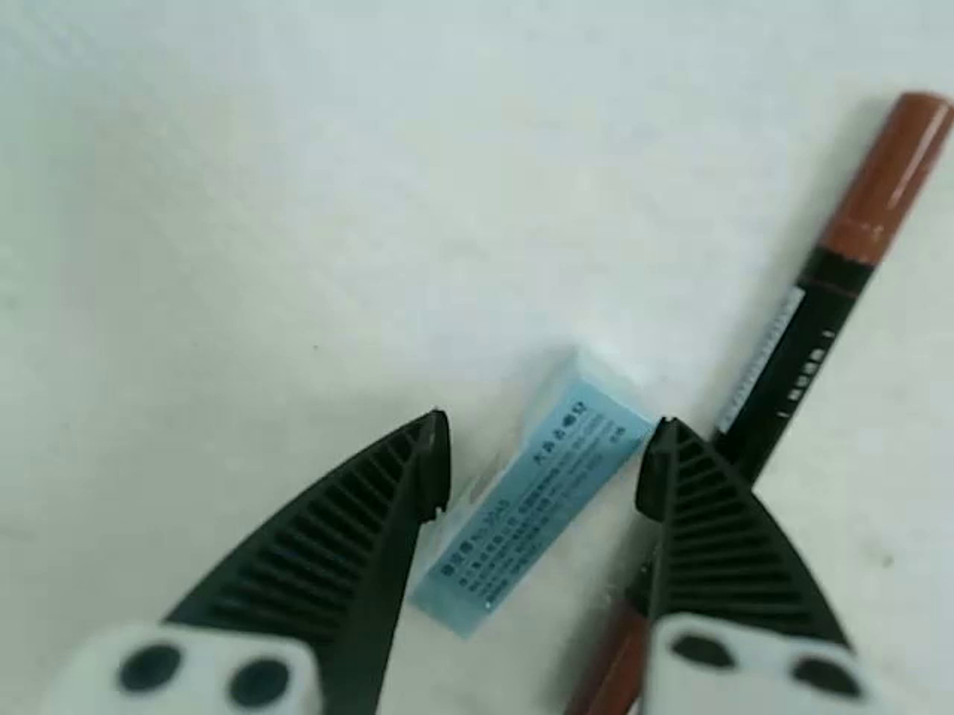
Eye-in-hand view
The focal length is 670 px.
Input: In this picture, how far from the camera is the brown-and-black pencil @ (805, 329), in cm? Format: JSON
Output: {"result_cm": 12.0}
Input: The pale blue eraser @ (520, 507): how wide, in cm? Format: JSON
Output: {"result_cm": 1.9}
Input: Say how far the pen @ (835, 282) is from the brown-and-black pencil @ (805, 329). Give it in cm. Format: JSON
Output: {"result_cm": 0.9}
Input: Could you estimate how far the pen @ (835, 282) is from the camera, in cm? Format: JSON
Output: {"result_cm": 11.6}
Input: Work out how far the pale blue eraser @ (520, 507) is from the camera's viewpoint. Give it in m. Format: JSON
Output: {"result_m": 0.134}
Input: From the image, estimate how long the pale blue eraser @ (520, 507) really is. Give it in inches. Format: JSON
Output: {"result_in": 2.6}
